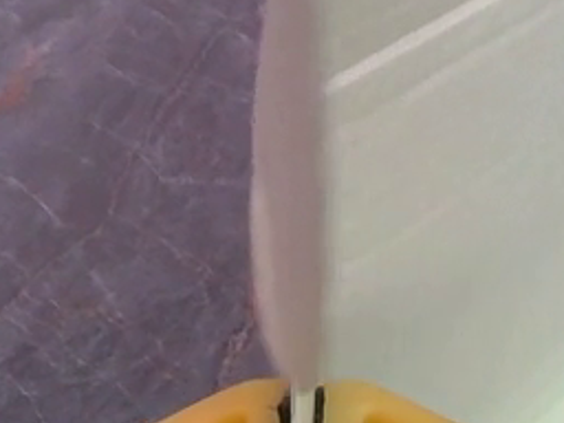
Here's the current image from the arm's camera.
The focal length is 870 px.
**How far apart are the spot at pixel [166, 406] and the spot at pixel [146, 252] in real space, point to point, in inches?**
1.6in

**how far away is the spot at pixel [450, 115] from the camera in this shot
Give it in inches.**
3.9in

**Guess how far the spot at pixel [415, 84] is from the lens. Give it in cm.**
9.0cm

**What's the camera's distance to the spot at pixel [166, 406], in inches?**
8.7in

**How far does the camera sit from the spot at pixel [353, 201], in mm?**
94mm

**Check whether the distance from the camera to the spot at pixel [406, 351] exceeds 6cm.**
yep

